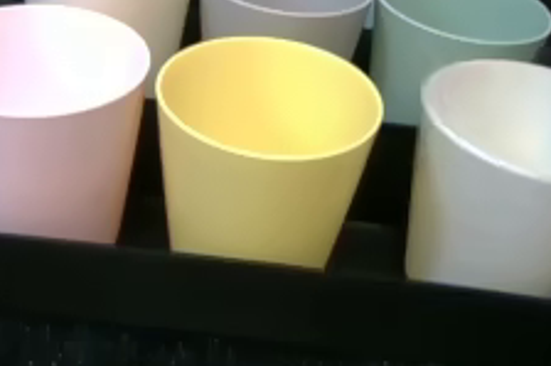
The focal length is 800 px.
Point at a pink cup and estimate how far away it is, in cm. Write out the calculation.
Position in the image: (30, 70)
Edges: (16, 231), (38, 6)
Apparent span = √((38 - 16)² + (231 - 6)²) = 226 px
True span ≈ 8.3 cm
Distance = focal length · true span / apparent span = 800 · 8.3 / 226 = 29.4 cm
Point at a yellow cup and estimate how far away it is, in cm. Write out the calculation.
Position in the image: (271, 106)
Edges: (249, 259), (277, 40)
Apparent span = √((277 - 249)² + (259 - 40)²) = 221 px
True span ≈ 8.3 cm
Distance = focal length · true span / apparent span = 800 · 8.3 / 221 = 30.0 cm
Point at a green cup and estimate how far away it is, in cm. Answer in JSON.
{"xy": [456, 15], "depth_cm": 39.6}
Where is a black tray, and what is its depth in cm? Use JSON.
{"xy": [352, 308], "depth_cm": 28.4}
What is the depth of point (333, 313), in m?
0.286
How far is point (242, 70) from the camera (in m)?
0.300
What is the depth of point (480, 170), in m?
0.257
